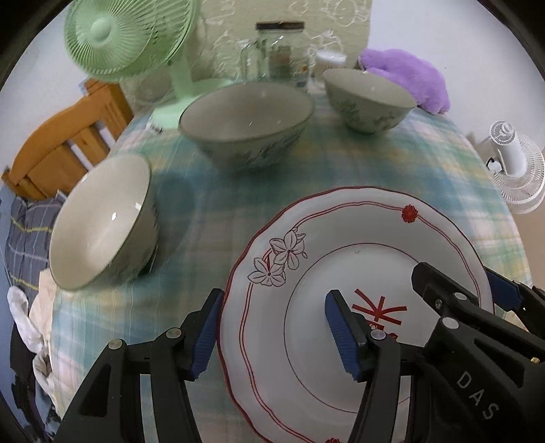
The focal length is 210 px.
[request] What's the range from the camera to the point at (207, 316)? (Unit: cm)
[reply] About 9.0 cm.
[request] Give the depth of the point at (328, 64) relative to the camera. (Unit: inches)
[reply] About 10.2 in from the camera.
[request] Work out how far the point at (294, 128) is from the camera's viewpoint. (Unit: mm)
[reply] About 143 mm from the camera.
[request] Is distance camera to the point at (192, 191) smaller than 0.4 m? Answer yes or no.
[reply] Yes
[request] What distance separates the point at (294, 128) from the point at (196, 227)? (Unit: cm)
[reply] 12.1 cm or so.
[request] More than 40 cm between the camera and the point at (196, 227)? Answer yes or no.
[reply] No
